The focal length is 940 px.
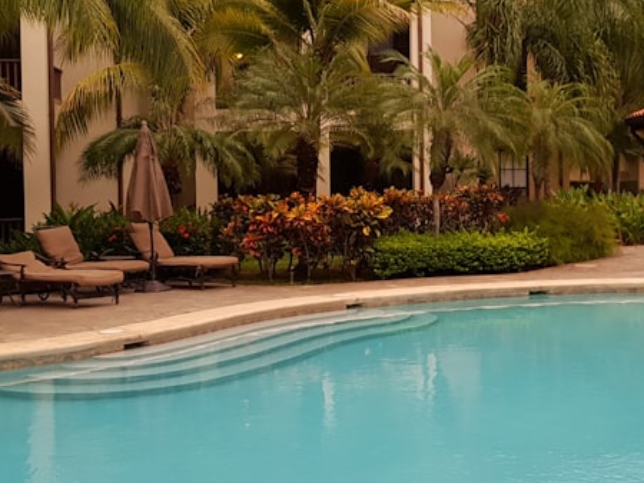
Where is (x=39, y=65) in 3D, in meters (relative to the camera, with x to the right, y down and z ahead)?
(-5.36, -3.43, 19.03)

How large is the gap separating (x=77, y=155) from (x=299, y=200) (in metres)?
7.05

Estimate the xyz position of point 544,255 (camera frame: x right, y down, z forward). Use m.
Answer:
(4.00, 0.25, 16.58)

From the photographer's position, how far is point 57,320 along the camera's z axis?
40.4 ft

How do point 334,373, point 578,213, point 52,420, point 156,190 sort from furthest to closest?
1. point 578,213
2. point 156,190
3. point 334,373
4. point 52,420

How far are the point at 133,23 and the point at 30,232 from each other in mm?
6258

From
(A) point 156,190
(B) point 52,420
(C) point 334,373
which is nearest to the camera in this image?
(B) point 52,420

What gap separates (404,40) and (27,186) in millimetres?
10500

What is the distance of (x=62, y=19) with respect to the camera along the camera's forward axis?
1179 centimetres

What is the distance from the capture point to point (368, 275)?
651 inches

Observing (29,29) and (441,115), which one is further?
(29,29)

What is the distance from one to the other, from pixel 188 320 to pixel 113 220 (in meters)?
5.85

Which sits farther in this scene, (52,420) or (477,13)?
(477,13)

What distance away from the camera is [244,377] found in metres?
9.94

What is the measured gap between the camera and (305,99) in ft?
52.9

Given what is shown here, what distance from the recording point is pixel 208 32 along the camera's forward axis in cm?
1729

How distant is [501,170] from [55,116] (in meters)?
11.8

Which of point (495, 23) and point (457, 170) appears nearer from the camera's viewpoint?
point (457, 170)

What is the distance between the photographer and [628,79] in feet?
83.8

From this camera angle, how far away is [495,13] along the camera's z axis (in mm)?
22402

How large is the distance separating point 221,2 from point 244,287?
5289 mm

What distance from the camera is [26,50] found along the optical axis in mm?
19020

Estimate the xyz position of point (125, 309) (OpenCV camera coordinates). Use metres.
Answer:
(-2.58, 0.89, 13.23)
